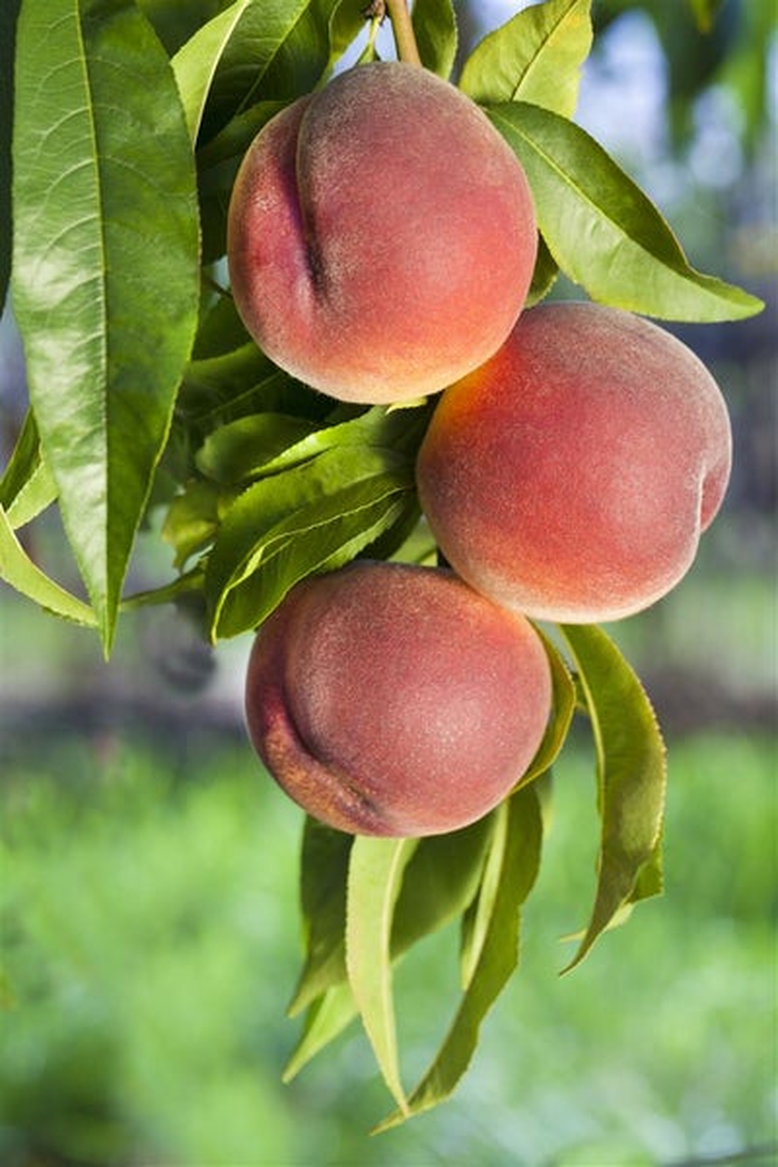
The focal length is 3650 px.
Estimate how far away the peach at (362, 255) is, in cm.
76.7
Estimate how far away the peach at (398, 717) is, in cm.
81.6
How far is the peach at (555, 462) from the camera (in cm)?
80.0
